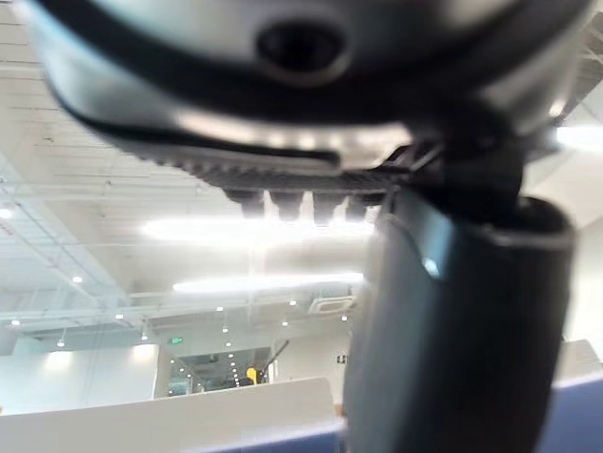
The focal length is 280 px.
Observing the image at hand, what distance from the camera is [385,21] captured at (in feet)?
0.12

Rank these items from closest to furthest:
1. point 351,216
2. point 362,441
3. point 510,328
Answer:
point 510,328 < point 362,441 < point 351,216

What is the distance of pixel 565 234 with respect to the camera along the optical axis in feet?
0.13

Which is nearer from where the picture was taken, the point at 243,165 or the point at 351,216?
the point at 243,165

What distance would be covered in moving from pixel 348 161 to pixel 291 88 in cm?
1.7

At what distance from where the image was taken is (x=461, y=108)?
0.146 ft

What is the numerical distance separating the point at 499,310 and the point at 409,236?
0.72 inches

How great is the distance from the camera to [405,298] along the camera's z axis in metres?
0.05

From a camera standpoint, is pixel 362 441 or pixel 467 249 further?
pixel 362 441

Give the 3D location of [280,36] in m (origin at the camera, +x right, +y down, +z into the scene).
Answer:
(-0.003, -0.025, 0.040)

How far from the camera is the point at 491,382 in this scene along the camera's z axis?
43 mm

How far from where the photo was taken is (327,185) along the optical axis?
66 mm

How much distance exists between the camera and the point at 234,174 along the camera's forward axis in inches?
2.49

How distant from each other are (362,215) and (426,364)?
56 mm

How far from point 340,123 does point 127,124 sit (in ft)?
0.12

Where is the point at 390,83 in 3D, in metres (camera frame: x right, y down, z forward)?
(0.013, -0.021, 0.044)

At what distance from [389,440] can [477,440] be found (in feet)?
0.06

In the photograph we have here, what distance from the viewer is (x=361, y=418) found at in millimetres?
67

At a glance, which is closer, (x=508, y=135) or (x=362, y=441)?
(x=508, y=135)

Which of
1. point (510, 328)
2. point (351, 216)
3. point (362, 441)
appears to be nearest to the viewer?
point (510, 328)

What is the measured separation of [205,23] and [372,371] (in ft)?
0.22

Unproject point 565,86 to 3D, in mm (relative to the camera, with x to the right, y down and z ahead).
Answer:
(42, -22, 44)

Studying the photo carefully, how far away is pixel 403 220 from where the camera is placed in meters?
0.06
